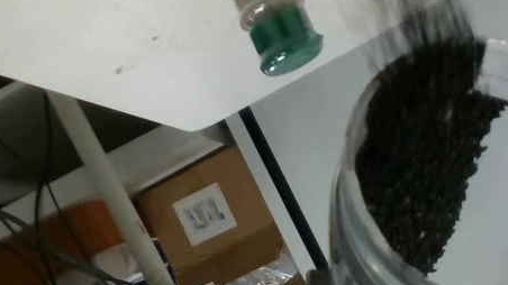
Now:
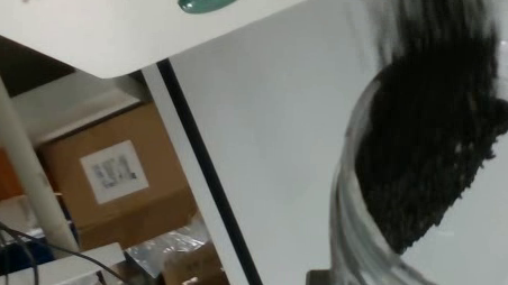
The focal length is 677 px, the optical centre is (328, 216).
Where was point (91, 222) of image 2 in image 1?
[187, 263]
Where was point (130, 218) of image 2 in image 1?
[222, 256]
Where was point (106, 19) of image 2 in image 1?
[190, 79]
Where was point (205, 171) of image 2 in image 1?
[289, 208]
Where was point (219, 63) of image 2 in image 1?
[295, 102]
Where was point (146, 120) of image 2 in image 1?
[231, 162]
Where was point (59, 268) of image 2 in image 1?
out of view
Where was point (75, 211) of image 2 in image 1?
[171, 254]
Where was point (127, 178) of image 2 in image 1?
[216, 219]
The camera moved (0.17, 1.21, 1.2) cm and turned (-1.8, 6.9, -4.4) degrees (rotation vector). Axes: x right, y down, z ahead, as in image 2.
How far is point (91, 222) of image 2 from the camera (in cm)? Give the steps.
Match in image 1: (187, 263)
Lens distortion: small
Without the rotation = (187, 263) rotated by (1.8, -6.9, 4.4) degrees = (97, 228)
Disparity in x = 97 - 91 = 6 px, too small to triangulate
Estimated depth ≈ 129.2 cm
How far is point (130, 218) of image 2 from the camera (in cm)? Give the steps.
Match in image 1: (222, 256)
Lens distortion: small
Without the rotation = (222, 256) rotated by (1.8, -6.9, 4.4) degrees = (135, 224)
Disparity in y = 224 - 218 = 6 px, too small to triangulate
Estimated depth ≈ 128.7 cm
